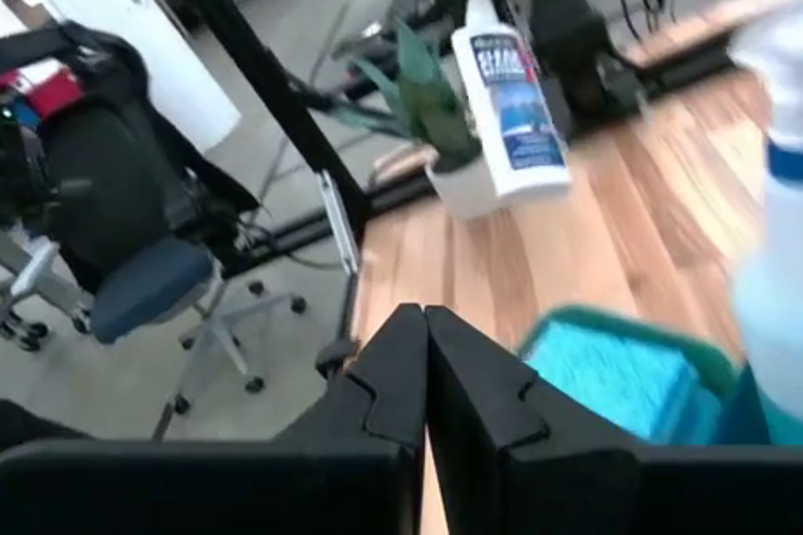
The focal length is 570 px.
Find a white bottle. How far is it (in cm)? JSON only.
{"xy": [523, 148], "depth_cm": 41.8}
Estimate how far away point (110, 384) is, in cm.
280.5
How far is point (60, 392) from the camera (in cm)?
302.4
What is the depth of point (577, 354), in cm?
42.5
